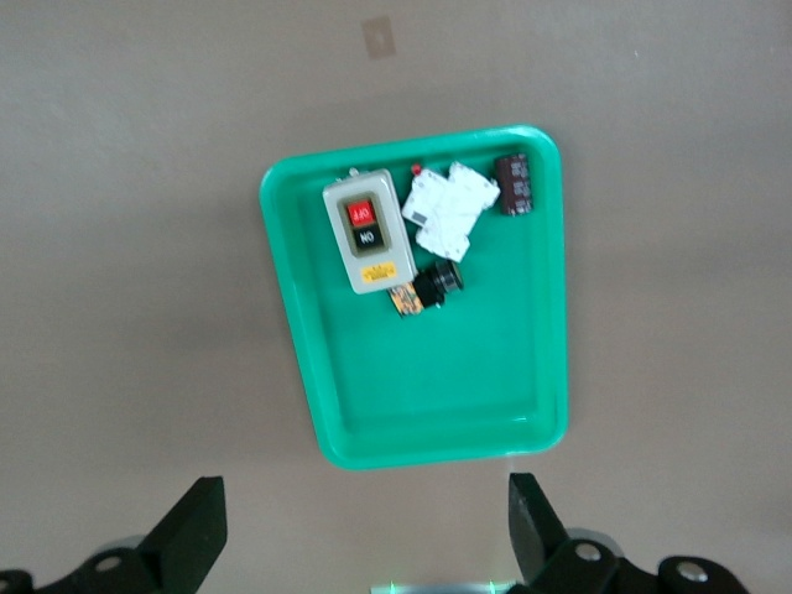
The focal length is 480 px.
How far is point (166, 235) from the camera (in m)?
0.465
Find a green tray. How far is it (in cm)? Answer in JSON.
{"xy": [460, 380], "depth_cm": 51.3}
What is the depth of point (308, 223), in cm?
45.3
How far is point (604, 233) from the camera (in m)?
0.452
